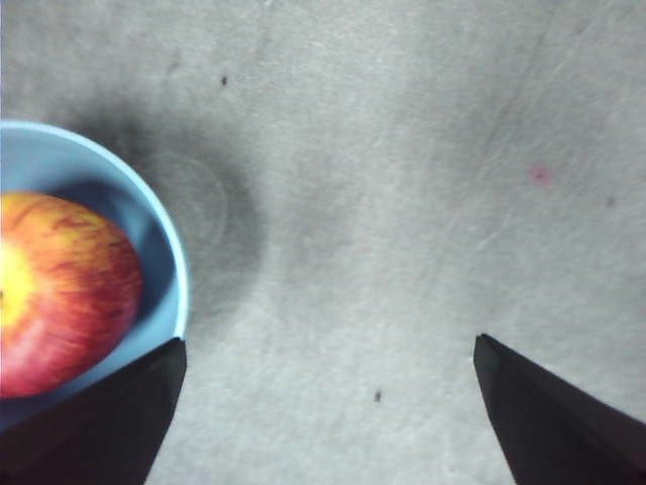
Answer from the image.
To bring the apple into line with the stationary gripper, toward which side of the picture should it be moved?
right
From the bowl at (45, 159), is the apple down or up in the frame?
down
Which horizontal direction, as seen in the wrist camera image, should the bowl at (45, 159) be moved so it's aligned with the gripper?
right
